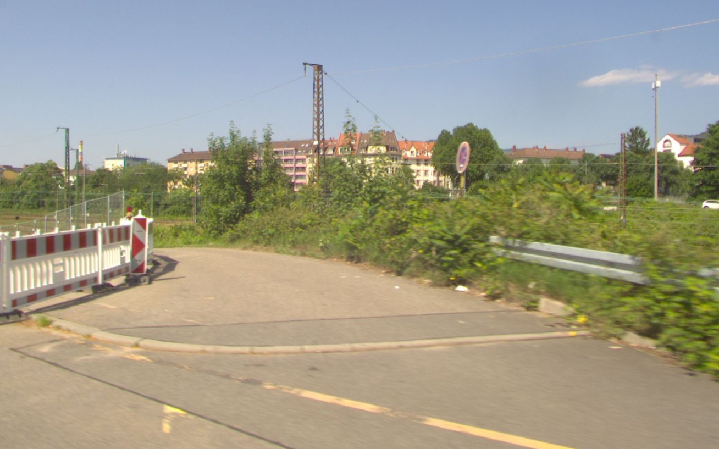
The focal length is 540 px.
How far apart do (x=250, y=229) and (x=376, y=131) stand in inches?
230

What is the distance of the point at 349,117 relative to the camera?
17872 millimetres

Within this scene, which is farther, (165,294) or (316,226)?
(316,226)

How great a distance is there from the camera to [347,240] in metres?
12.4

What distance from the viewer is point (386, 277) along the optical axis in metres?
10.5

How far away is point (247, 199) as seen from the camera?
2327cm

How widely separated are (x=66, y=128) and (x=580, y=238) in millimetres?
72508

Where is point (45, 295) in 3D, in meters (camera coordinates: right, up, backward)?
(-4.47, -0.98, -7.39)

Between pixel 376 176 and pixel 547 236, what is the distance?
9.70 metres

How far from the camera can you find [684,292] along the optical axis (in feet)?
18.7

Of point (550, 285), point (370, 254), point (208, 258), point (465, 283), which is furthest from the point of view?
point (208, 258)

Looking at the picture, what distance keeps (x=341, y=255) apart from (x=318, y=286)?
165 inches

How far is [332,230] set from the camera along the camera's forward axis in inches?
619

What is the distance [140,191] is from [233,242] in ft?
61.1

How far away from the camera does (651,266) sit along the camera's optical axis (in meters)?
5.95

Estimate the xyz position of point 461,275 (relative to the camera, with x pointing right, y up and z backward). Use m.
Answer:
(1.64, -0.79, -9.00)

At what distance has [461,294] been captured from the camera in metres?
8.62

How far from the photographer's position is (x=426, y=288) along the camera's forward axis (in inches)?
359

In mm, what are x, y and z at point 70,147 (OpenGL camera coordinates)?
(-37663, 9668, -66927)

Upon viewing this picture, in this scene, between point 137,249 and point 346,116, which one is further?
point 346,116

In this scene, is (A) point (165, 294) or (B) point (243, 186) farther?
(B) point (243, 186)

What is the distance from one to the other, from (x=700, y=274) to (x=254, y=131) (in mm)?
20993

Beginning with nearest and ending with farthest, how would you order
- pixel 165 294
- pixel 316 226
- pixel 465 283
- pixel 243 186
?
pixel 165 294 < pixel 465 283 < pixel 316 226 < pixel 243 186
